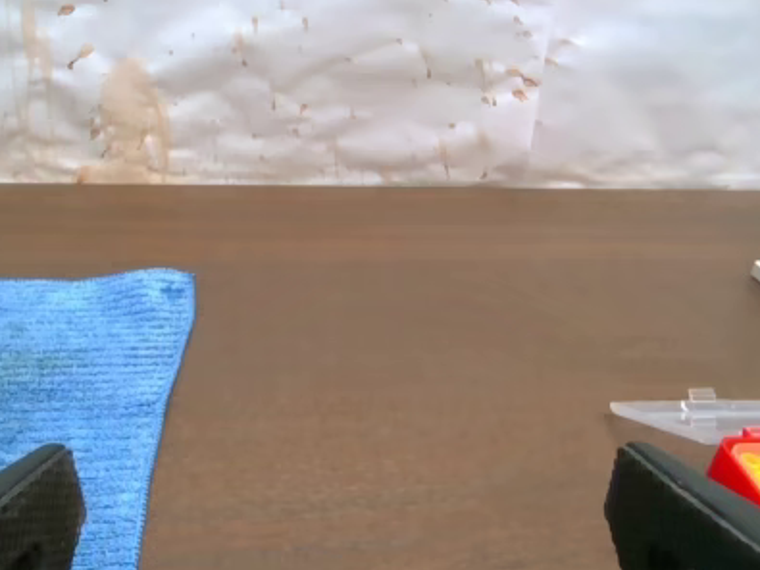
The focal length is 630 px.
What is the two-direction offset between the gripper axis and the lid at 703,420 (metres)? 0.198 right, 0.168 down
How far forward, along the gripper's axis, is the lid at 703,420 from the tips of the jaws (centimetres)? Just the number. 21.4
